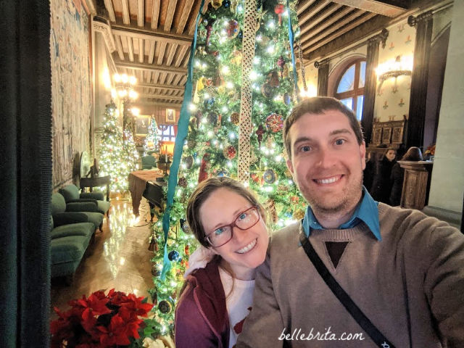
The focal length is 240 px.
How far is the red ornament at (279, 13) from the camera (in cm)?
210.4
